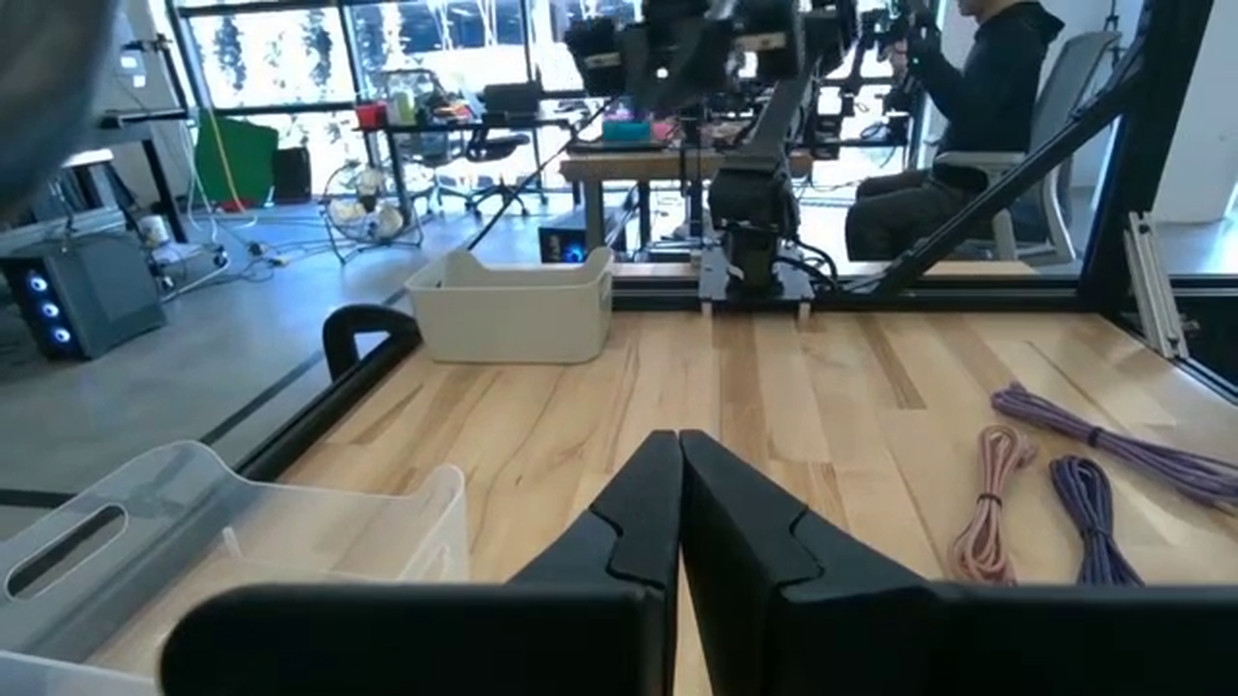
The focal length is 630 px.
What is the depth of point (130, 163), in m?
3.656
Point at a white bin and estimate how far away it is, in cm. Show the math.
Position in the image: (500, 316)
Opposite edges: (412, 306), (610, 306)
Span in pixels = 610 − 412 = 198 px
Physical span ≈ 19.0 cm
Depth = focal length × physical span / span in pixels = 630 × 19.0 / 198 = 60.5 cm
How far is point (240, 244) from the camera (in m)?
3.916
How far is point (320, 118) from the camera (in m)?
3.940
